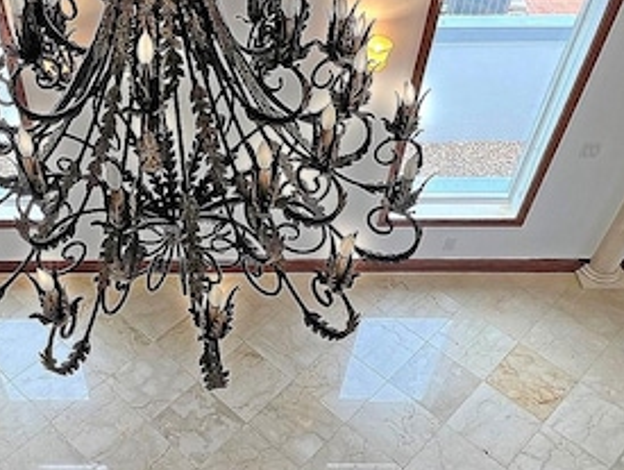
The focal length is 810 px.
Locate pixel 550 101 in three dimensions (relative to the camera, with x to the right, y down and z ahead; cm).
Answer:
(146, -82, 539)

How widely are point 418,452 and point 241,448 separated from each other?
1075mm

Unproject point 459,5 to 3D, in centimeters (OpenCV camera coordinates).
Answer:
(81, -128, 483)

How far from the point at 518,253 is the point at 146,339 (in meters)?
2.75

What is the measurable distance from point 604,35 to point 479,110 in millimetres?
847

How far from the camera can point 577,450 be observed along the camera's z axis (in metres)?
5.10

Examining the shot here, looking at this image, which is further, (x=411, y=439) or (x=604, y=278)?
(x=604, y=278)

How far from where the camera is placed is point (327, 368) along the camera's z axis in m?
5.37

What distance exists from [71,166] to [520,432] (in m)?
4.00

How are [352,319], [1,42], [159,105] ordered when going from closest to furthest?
[159,105] → [352,319] → [1,42]

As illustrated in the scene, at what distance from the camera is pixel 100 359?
522cm

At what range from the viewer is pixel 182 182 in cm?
218

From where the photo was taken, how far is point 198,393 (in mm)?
5127

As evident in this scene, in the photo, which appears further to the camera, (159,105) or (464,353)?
(464,353)

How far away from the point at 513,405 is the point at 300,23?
349cm

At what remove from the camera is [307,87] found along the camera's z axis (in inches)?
90.9

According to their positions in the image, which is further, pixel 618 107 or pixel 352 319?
pixel 618 107

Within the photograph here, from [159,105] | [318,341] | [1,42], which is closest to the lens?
[159,105]

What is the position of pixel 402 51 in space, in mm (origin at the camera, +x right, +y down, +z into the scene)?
(497, -1042, 4852)

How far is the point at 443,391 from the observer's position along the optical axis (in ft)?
17.5

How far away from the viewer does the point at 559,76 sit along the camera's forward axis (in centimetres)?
527

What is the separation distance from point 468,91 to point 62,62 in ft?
11.2

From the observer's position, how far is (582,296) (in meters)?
6.07
